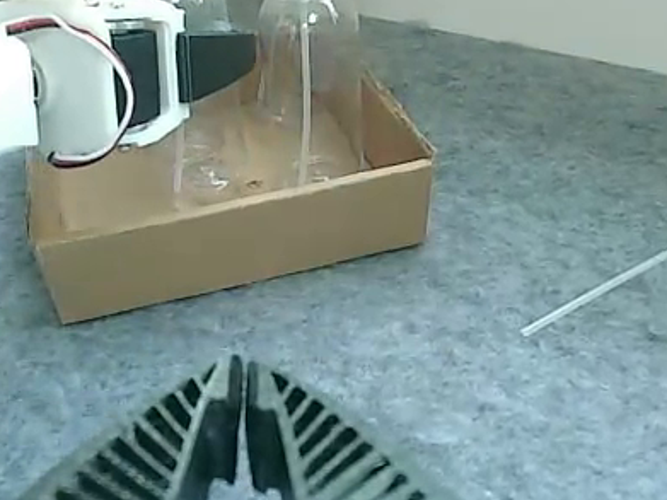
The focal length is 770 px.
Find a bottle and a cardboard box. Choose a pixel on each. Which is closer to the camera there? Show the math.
Bottle: pixel (309, 46), depth ≈ 30.8 cm
Cardboard box: pixel (116, 248), depth ≈ 27.6 cm
Comparison: 27.6 < 30.8
Closer to the camera: cardboard box
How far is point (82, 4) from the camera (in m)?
0.234
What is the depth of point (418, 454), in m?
0.242
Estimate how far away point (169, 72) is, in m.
0.256
